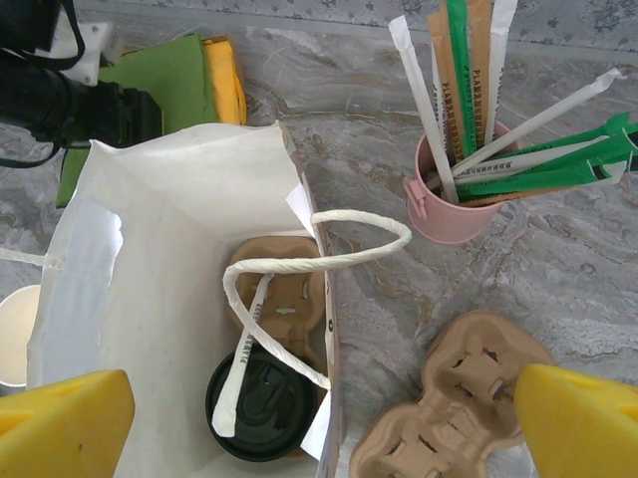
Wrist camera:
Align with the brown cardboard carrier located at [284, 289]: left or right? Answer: left
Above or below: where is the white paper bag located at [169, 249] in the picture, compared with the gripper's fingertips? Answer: above
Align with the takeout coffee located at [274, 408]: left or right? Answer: left
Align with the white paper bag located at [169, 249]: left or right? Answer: left
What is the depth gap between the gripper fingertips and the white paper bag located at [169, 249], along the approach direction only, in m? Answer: ~0.209 m
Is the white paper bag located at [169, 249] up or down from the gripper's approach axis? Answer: down
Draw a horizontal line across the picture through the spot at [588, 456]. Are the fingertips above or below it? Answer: above
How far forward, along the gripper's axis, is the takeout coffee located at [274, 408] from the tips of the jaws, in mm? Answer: ~143 mm
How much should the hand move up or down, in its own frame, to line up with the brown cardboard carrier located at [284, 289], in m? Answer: down by 0.169 m
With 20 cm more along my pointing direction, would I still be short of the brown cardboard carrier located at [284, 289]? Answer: yes
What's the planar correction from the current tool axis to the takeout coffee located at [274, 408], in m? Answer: left by 0.035 m, then down by 0.170 m
